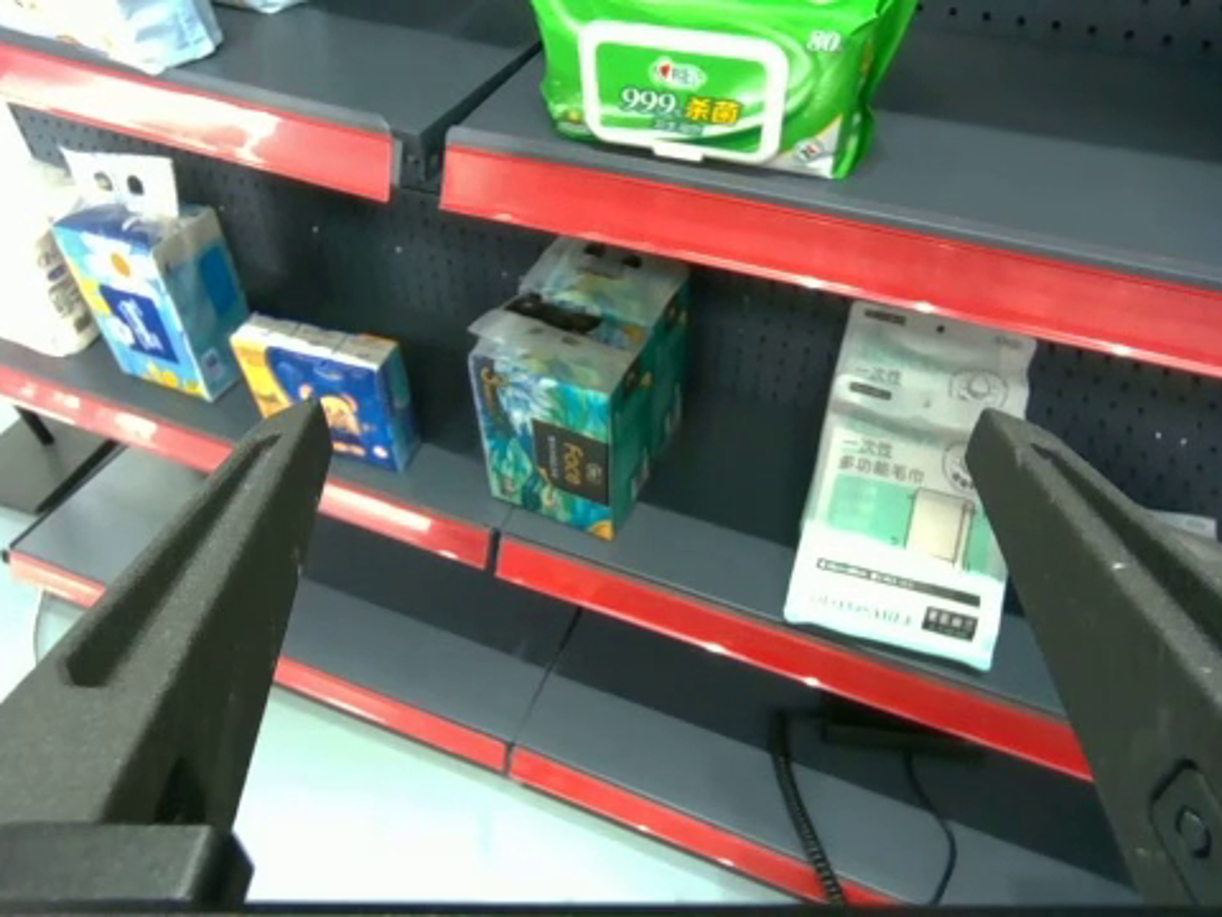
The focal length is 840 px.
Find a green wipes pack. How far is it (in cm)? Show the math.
Pixel: (721, 75)
Opposite edges: (540, 89), (877, 89)
Apparent size = 877 - 540 = 337 px
Actual size: about 18.5 cm
Depth = focal length * actual size / apparent size = 840 * 18.5 / 337 = 46.1 cm
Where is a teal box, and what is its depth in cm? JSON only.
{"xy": [581, 383], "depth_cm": 64.6}
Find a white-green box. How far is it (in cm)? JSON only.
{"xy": [915, 485], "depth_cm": 70.3}
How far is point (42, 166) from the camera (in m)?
0.838
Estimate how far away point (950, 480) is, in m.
0.699
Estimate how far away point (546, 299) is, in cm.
71.0
